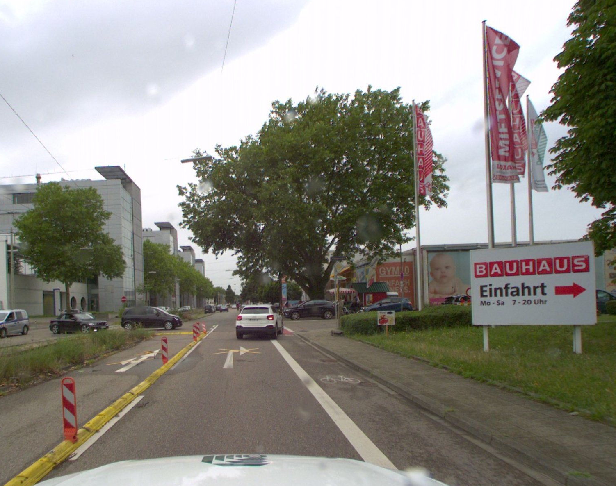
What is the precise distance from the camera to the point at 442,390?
6.76 meters

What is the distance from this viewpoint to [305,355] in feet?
39.3

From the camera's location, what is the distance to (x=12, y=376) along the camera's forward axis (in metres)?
7.12

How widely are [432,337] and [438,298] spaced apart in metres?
32.3

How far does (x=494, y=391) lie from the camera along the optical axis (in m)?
6.60

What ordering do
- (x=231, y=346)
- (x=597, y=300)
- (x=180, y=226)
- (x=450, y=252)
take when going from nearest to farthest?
(x=597, y=300) < (x=231, y=346) < (x=180, y=226) < (x=450, y=252)

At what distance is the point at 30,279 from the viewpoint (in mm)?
47545

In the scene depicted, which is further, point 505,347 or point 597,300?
point 505,347

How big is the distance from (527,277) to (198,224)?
2958 centimetres

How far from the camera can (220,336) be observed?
18.3 meters

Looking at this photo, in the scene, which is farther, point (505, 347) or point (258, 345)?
point (258, 345)

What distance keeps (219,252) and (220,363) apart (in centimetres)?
3017

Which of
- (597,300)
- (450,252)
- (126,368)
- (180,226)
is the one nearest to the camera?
(126,368)

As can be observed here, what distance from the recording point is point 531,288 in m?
11.3

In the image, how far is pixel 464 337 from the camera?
47.4 feet

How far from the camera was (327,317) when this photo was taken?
1294 inches

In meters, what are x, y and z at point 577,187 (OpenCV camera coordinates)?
(8.65, -1.66, 15.70)

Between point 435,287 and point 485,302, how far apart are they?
36028 mm

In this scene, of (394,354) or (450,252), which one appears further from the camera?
(450,252)

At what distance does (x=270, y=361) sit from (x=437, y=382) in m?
4.69

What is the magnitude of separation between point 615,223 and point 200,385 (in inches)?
573

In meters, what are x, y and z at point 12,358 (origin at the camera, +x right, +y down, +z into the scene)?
(-6.38, 2.39, 7.34)

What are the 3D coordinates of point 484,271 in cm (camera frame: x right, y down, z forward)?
(454, 82, 1178)
